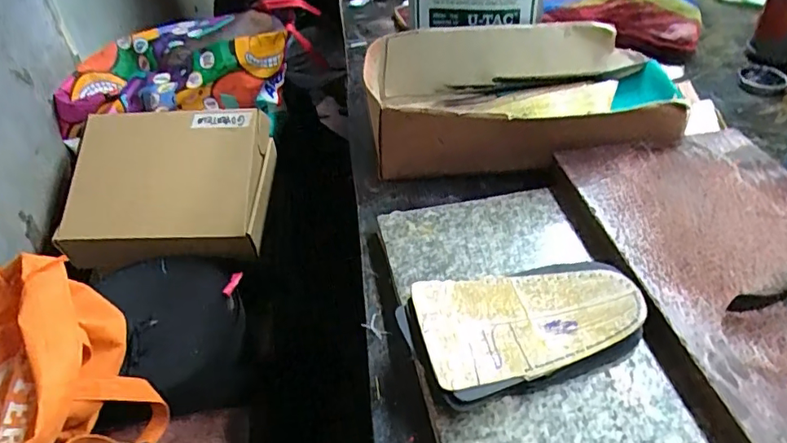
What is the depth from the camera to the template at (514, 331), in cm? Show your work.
Edges: (421, 335), (645, 320)
Real size across the line of sight ≈ 14.8 cm
Size in pixels = √((645 − 421)² + (335 − 320)²) = 225 px
Focal length ≈ 540 px
Distance from the camera = focal length × real size / size in pixels = 540 × 14.8 / 225 = 35.5 cm
